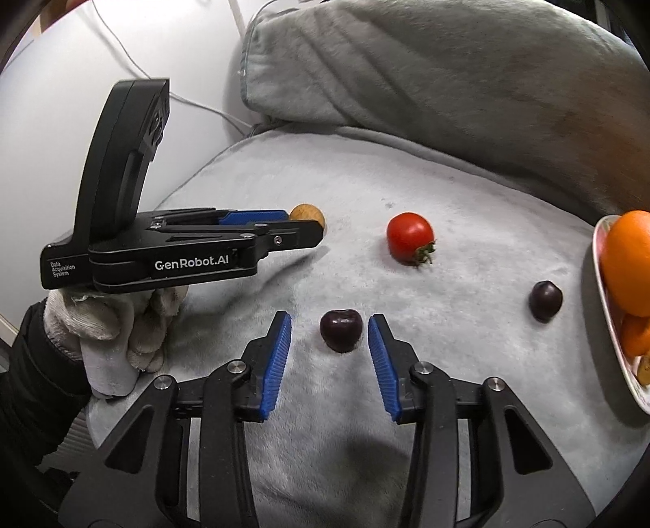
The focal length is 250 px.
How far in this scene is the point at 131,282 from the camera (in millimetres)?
81

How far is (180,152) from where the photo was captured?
1.036ft

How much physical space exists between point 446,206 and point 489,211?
0.129ft

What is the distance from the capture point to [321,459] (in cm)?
9.5

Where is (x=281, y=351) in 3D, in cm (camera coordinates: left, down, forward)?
(1.8, 3.8, 9.5)

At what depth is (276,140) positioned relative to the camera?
1.122 ft

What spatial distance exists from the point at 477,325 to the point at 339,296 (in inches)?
3.54

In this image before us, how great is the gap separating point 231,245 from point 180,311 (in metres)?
0.118

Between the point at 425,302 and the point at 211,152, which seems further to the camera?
the point at 211,152

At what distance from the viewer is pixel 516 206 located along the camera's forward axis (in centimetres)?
17.3

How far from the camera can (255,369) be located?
3.00 inches

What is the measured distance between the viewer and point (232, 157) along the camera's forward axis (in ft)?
1.123

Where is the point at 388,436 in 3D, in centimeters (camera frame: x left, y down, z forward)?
(-3.1, 9.0, 9.9)

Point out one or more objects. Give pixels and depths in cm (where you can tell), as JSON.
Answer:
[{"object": "white bowl", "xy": [597, 252]}, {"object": "brown fruit", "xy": [308, 215]}, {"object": "dark cherry", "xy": [340, 330], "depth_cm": 12.9}, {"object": "red tomato", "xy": [409, 236], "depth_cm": 15.1}]

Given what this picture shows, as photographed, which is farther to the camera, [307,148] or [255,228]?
[307,148]

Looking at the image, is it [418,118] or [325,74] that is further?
[325,74]

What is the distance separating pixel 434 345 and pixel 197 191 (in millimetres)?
328

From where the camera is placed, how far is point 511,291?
0.131 metres
